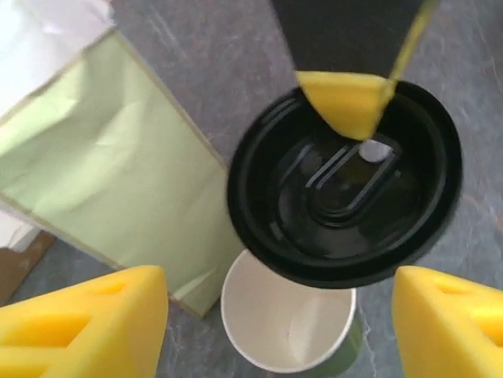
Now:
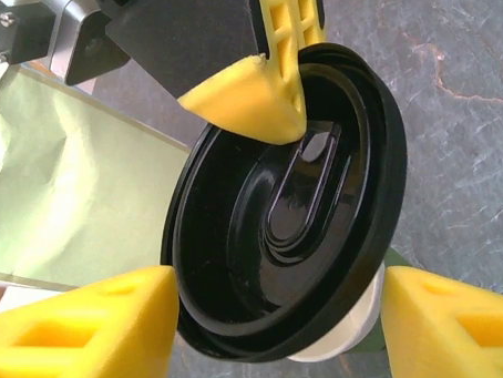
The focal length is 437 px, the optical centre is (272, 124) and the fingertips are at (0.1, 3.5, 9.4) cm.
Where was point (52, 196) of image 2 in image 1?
[91, 152]
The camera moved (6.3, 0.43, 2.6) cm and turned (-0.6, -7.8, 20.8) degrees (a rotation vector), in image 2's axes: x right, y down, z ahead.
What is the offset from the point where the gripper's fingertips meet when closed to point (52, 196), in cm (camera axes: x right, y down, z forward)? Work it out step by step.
In image 1: (91, 152)
Lens distortion: small
With the camera's turn undone = (91, 152) rotated by (0.6, 7.8, -20.8) degrees = (176, 196)
Parallax in x = 176 - 52 = 124 px
Pixels from centre = 176 - 272 = -96 px
Depth = (focal length × move right - pixels from centre × move ahead) / parallax = (437 × 6.3 - (-96) × 2.6) / 124 = (2753.1 - (-249.6)) / 124 = 3002.7 / 124 = 24.2 cm
Right of the camera ≈ -12.3 cm
Down from the camera ≈ 4.1 cm
Offset = (right, down, depth) - fingertips = (-12.3, 4.1, 24.2) - (0.1, 3.5, 9.4) = (-12.4, 0.6, 14.8) cm
Between the fingers? no
